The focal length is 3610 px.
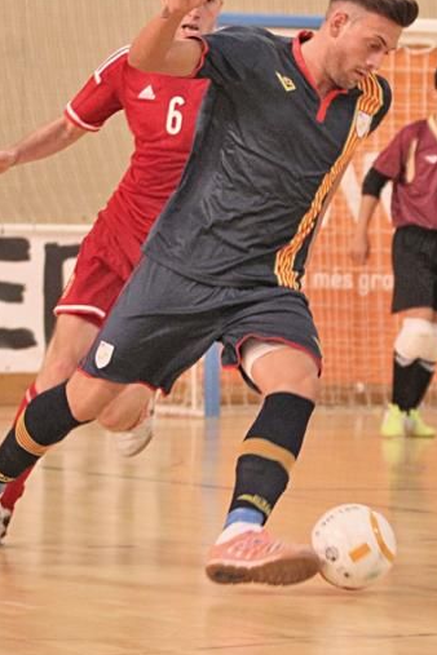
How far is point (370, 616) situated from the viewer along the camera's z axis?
7536 millimetres

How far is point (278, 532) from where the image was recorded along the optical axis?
33.3ft

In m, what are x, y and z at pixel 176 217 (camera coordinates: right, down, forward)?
(-0.10, -0.26, 8.62)

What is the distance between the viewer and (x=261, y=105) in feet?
27.6

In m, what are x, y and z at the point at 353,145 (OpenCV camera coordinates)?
(0.32, -0.43, 8.60)

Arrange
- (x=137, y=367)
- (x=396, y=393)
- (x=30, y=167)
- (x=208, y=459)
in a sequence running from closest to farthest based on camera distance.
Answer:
1. (x=137, y=367)
2. (x=208, y=459)
3. (x=396, y=393)
4. (x=30, y=167)

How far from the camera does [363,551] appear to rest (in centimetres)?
804

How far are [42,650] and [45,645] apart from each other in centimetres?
11

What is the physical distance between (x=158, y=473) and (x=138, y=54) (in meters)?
6.02

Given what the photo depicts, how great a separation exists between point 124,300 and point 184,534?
5.59 feet

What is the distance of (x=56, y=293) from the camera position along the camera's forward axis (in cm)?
2145

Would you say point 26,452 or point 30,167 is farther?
point 30,167

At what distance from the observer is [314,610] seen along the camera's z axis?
767 cm

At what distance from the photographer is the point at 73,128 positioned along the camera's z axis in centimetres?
978

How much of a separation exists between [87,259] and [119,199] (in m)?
0.45

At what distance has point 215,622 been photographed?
289 inches

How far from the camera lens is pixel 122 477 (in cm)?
1355

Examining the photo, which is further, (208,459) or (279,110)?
(208,459)

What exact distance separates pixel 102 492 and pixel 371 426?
7079mm

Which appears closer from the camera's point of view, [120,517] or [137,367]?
[137,367]

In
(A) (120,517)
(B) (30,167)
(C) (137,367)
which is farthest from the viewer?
(B) (30,167)

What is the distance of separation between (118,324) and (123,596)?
2.65 feet

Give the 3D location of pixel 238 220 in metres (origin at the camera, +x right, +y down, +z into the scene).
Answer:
(0.05, -0.25, 8.44)
